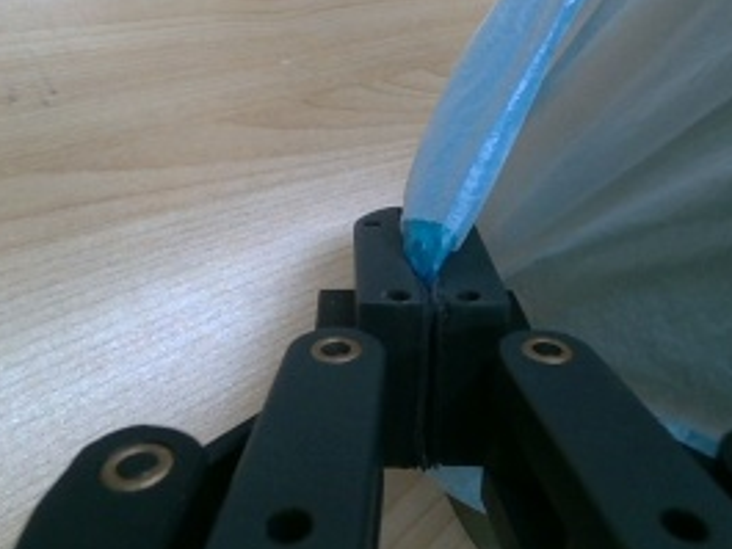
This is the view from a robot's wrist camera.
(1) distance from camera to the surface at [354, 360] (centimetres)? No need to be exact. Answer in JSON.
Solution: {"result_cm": 8}
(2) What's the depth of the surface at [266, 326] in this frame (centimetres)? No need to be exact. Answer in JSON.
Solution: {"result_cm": 17}
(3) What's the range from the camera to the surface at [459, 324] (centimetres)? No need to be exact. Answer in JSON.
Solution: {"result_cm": 9}
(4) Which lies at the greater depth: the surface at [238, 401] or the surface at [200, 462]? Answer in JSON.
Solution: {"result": "surface at [238, 401]"}
